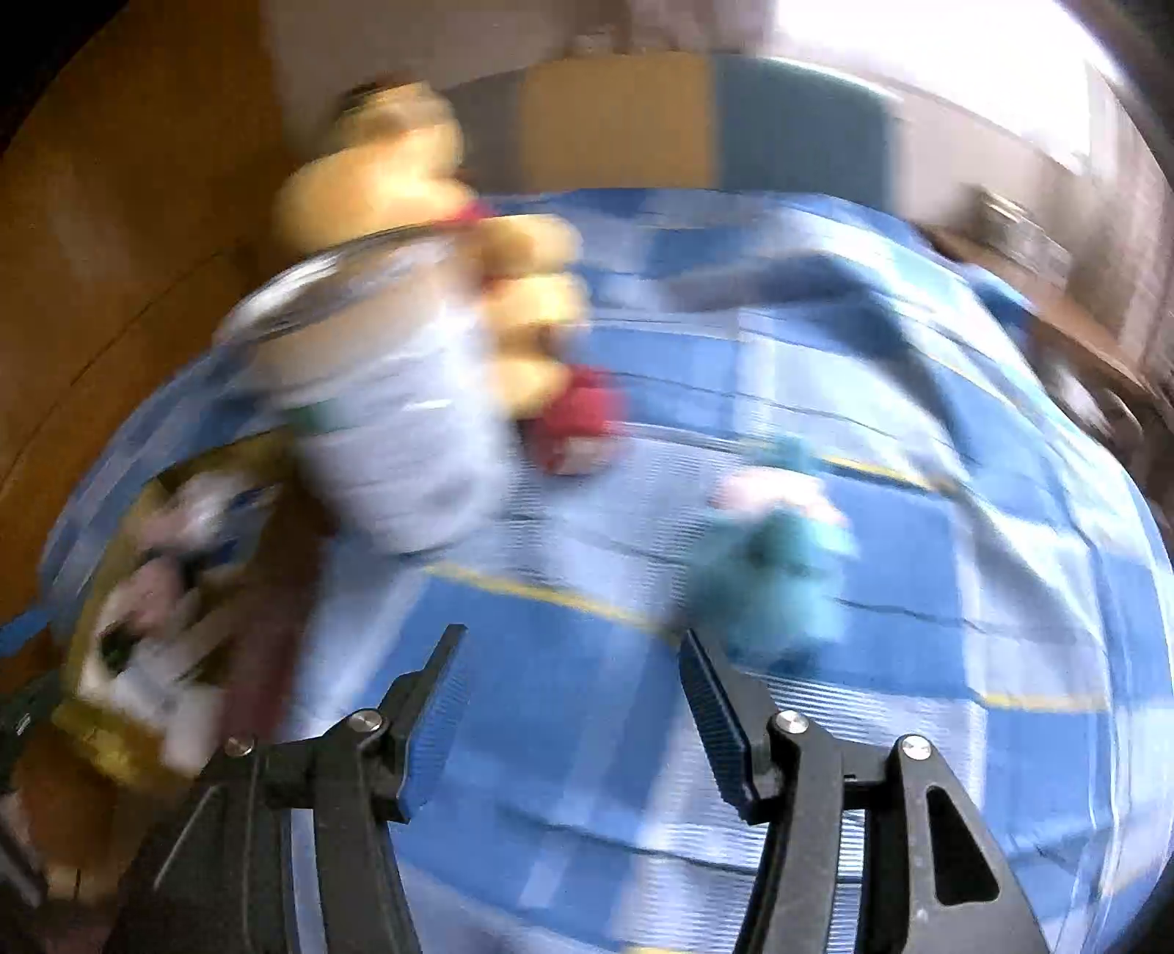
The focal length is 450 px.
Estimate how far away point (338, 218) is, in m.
0.197
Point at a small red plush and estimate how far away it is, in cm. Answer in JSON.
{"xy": [572, 439], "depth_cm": 27.8}
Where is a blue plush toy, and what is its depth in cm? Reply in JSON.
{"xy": [768, 558], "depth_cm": 18.3}
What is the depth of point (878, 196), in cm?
54.3
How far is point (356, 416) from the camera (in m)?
0.181
